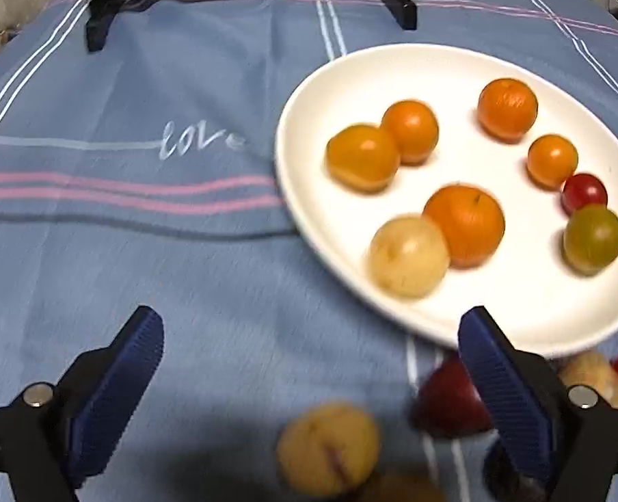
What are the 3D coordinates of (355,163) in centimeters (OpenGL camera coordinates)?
(2.5, 4.7, -22.4)

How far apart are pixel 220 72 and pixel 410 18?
0.735 feet

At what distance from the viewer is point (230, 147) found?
247 mm

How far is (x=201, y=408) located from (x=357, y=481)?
75 millimetres

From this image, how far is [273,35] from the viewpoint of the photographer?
35.1 cm

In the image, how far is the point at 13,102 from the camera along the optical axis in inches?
10.94

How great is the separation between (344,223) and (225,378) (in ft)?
0.334

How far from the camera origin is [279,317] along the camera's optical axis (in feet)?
0.661

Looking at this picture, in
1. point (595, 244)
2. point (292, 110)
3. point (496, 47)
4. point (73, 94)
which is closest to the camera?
point (595, 244)

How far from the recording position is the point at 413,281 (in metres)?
0.184

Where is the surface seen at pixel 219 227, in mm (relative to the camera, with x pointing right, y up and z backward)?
(-50, 13, -228)

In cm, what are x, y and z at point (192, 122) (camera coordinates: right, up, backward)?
(-7.7, 8.3, -26.1)

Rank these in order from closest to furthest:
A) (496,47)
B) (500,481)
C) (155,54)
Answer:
(500,481), (155,54), (496,47)

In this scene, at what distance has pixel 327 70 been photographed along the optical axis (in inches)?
10.56

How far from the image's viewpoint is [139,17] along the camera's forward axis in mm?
380

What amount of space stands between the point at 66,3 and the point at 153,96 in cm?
28.1

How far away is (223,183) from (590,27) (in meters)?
0.537

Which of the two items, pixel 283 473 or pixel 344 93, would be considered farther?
pixel 344 93

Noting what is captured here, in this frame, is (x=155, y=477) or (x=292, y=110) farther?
(x=292, y=110)

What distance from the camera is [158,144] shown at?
0.262 meters

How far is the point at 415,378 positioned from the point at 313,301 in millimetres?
62

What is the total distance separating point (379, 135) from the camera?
0.223m

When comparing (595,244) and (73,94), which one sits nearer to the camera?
(595,244)
